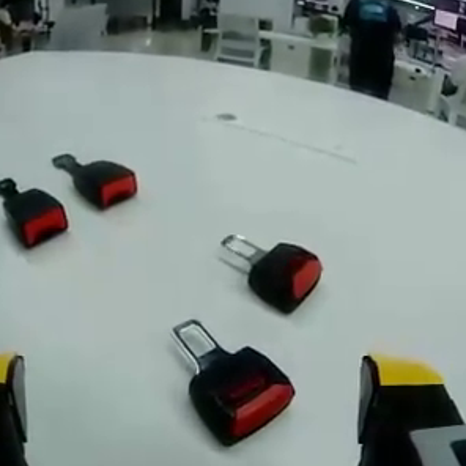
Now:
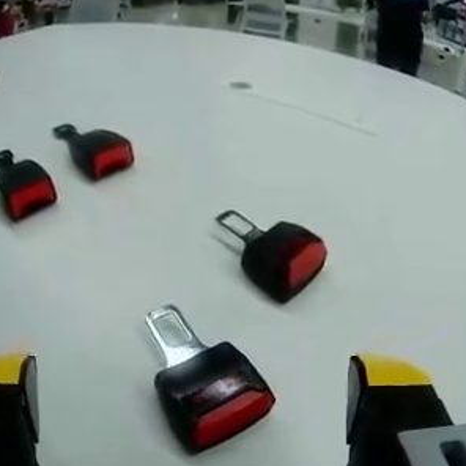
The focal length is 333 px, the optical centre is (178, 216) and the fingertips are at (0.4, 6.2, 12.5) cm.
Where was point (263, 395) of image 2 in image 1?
[287, 388]
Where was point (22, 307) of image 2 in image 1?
[47, 328]
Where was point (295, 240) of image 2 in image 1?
[294, 258]
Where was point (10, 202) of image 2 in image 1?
[24, 230]
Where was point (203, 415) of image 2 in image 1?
[239, 408]
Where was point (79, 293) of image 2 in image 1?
[102, 313]
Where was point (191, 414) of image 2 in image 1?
[227, 408]
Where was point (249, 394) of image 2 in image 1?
[276, 387]
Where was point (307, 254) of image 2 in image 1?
[306, 270]
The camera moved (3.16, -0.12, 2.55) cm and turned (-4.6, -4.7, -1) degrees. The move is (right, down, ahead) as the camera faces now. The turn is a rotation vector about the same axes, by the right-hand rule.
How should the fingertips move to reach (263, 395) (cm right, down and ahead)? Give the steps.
In image 1: (287, 388)
Lens distortion: too large to triangulate
Depth by eye ≈ 14.3 cm
Right of the camera ≈ 4.2 cm
Down from the camera ≈ 8.8 cm
From the fingertips = (right, down, depth) - fingertips = (4.2, 8.8, 14.3) - (0.4, 6.2, 12.5) = (3.8, 2.6, 1.8) cm
Between the fingers? no
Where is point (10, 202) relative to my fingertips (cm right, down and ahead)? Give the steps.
In image 1: (24, 230)
Lens distortion: too large to triangulate
Depth by eye ≈ 27.6 cm
Right of the camera ≈ -15.3 cm
Down from the camera ≈ -1.3 cm
From the fingertips = (right, down, depth) - fingertips = (-15.3, -1.3, 27.6) - (0.4, 6.2, 12.5) = (-15.7, -7.5, 15.1) cm
Between the fingers? no
